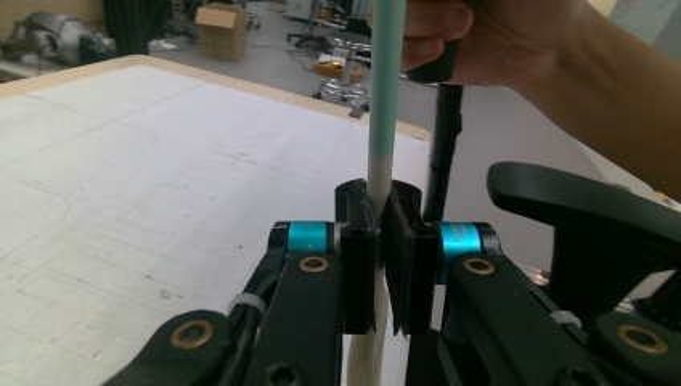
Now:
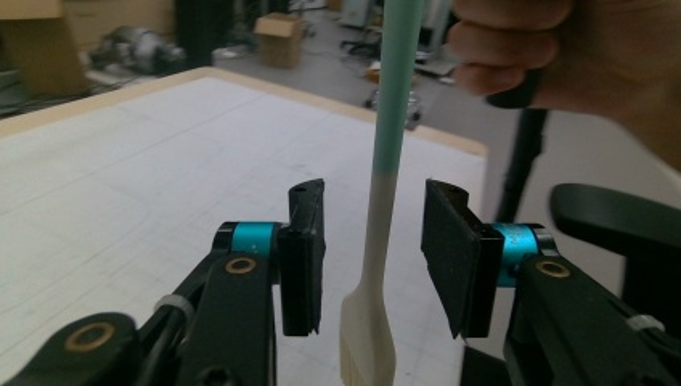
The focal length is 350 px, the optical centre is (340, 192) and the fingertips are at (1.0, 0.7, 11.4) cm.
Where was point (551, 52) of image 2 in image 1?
[469, 21]
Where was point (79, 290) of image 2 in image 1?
out of view
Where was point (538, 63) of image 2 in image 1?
[458, 33]
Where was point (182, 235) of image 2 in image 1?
[109, 231]
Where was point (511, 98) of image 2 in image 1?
[435, 72]
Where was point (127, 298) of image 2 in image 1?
[44, 302]
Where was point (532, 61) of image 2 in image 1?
[452, 31]
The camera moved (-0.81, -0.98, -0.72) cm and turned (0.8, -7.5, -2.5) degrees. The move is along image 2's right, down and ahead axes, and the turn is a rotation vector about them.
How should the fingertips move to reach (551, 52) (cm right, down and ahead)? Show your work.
In image 1: (469, 21)
Lens distortion: small
Corrected for the turn = (469, 21) rotated by (-0.8, 7.5, 2.5) degrees = (531, 24)
Disparity in y = 24 - 52 = -28 px
Pixels from centre = 24 - 192 = -168 px
Depth = (focal length · move down - pixels from centre · move ahead) / disparity = (350 · (-0.98) - (-168) · (-0.72)) / (-28) = (-343 - 120.96) / (-28) = -463.96 / (-28) = 16.6 cm
Right of the camera = (x - centre x) · depth / focal length = (551 - 340) · 16.6 / 350 = 10.0 cm
Down from the camera = (y - centre y) · depth / focal length = (52 - 192) · 16.6 / 350 = -6.6 cm
Offset = (right, down, depth) - fingertips = (10.0, -6.6, 16.6) - (1.0, 0.7, 11.4) = (9.0, -7.3, 5.2) cm
Between the fingers? no
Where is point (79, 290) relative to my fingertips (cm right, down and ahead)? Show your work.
In image 1: out of view, so can't triangulate
Depth by eye ≈ 23.8 cm
Right of the camera ≈ -18.0 cm
Down from the camera ≈ 6.7 cm
Offset = (right, down, depth) - fingertips = (-18.0, 6.7, 23.8) - (1.0, 0.7, 11.4) = (-19.0, 6.0, 12.4) cm
Between the fingers? no
